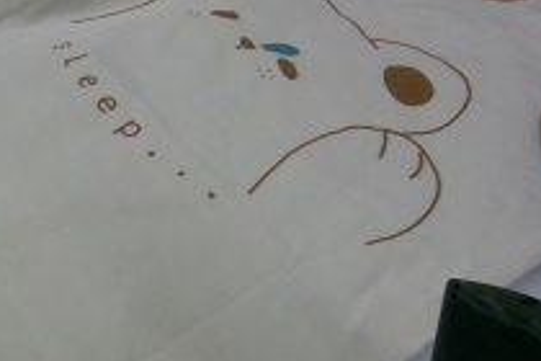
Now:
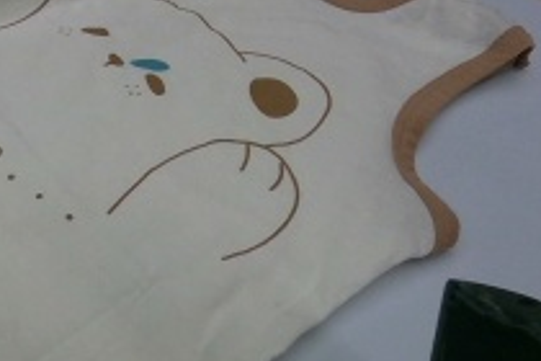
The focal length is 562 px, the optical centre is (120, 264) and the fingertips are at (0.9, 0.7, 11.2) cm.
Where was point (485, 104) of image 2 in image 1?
out of view
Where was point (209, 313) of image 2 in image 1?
[357, 295]
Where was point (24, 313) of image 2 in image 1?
[173, 285]
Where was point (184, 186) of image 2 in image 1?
[323, 171]
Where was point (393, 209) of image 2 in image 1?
out of view
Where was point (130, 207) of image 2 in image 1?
[270, 188]
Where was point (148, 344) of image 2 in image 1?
[297, 322]
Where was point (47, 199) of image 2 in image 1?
[189, 177]
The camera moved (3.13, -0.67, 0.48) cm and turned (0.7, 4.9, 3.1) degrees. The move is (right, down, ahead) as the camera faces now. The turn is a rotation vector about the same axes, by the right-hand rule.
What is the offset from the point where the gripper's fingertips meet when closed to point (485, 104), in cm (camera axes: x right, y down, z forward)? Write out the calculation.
Match in image 1: out of view, so can't triangulate
Estimated depth ≈ 24.3 cm
Right of the camera ≈ 16.0 cm
Down from the camera ≈ -7.0 cm
Offset = (right, down, depth) − fingertips = (16.0, -7.0, 24.3) − (0.9, 0.7, 11.2) = (15.1, -7.7, 13.1) cm
Between the fingers? no
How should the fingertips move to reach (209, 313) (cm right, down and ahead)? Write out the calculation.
Match in image 1: (357, 295)
Lens distortion: small
Without the rotation = (357, 295) rotated by (-0.7, -4.9, -3.1) degrees = (304, 290)
Shift in x = 304 − 209 = 95 px
Pixels from centre = 304 − 120 = 184 px
Depth = (focal length × move right − pixels from centre × move ahead) / shift = (562 × 3.13 − 184 × 0.48) / 95 = (1759.06 − 88.32) / 95 = 1670.74 / 95 = 17.6 cm
Right of the camera = (x − centre x) × depth / focal length = (209 − 120) × 17.6 / 562 = 2.8 cm
Down from the camera = (y − centre y) × depth / focal length = (313 − 264) × 17.6 / 562 = 1.5 cm
Offset = (right, down, depth) − fingertips = (2.8, 1.5, 17.6) − (0.9, 0.7, 11.2) = (1.9, 0.8, 6.4) cm
Between the fingers? no
